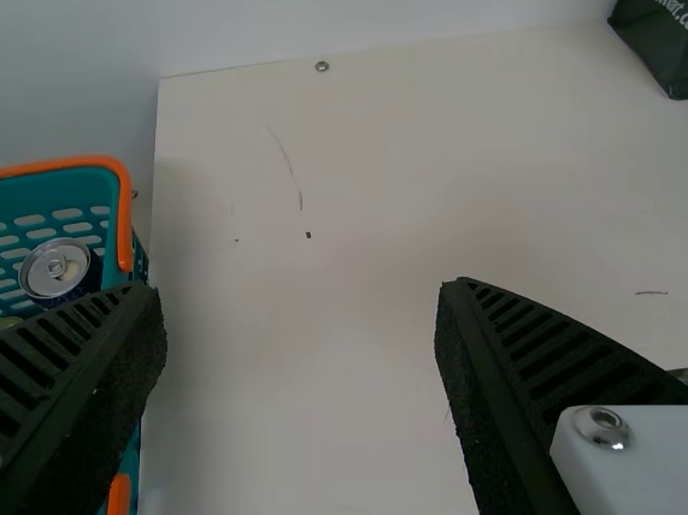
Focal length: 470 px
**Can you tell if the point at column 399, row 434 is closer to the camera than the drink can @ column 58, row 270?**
yes

